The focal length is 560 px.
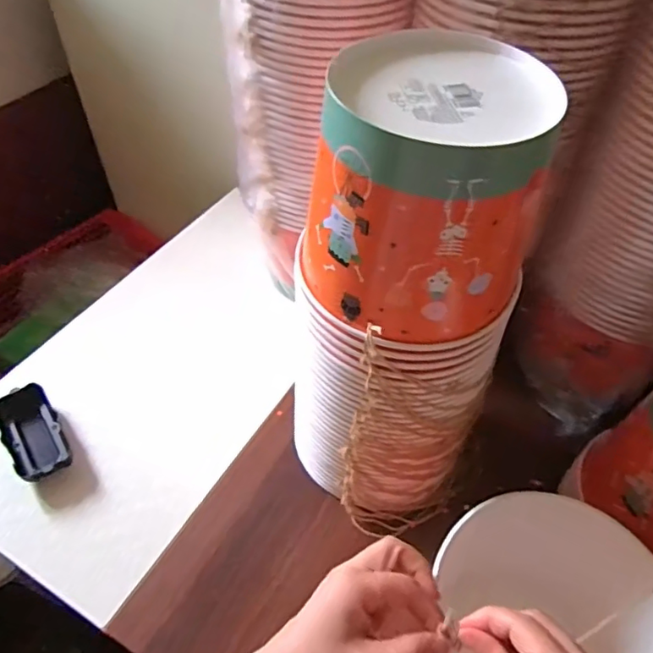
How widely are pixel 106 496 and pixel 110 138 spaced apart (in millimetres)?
920

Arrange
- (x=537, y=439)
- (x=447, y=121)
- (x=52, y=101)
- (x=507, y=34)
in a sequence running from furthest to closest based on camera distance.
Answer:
(x=52, y=101)
(x=537, y=439)
(x=507, y=34)
(x=447, y=121)

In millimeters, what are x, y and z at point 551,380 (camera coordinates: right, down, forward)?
(248, 59, 610)

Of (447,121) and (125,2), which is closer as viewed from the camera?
(447,121)

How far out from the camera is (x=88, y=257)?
119.4cm

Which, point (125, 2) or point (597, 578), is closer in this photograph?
point (597, 578)

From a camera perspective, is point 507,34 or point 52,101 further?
point 52,101

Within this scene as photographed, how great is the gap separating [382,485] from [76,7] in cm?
104.9

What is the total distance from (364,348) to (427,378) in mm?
57

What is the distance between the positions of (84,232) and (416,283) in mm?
1047

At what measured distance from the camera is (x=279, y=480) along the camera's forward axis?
570 millimetres

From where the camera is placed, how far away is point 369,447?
0.453 meters

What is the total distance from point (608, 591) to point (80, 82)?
1192 mm

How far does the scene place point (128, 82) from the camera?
1195mm

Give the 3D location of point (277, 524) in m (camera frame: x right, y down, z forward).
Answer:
(-0.047, 0.193, 0.541)

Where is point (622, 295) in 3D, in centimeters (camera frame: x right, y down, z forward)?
(26.2, -2.7, 49.1)

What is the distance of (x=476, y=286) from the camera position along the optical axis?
0.334m

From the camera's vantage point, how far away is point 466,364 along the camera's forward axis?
0.396 metres

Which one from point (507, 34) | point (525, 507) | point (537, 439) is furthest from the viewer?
point (537, 439)

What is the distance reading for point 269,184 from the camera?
0.590m

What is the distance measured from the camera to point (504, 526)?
0.494 meters

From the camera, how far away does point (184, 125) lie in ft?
4.384

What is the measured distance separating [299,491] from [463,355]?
0.261m
